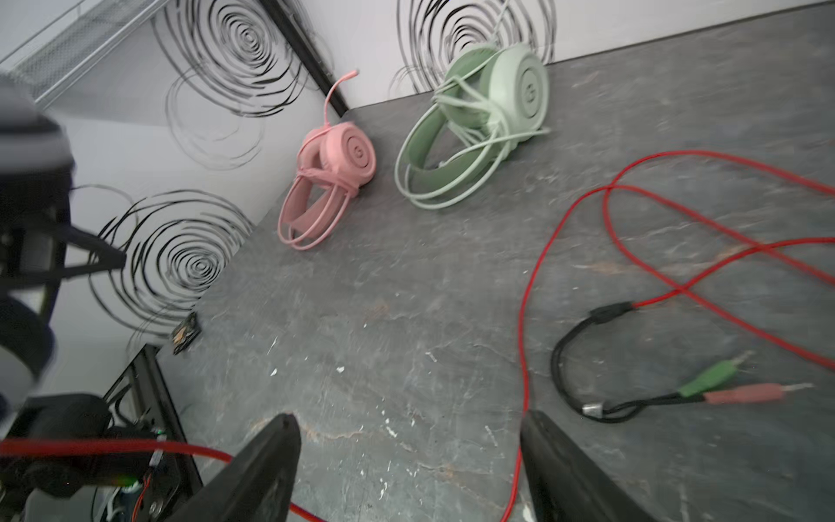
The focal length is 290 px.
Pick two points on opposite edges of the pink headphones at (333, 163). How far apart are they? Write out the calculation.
Physical size ~ 14.6 cm
Edges: (300, 147), (369, 181)
Apparent size = sqrt((369 - 300)**2 + (181 - 147)**2) = 77 px
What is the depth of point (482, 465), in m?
0.22
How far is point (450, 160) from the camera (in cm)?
37.5
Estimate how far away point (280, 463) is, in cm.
8.1
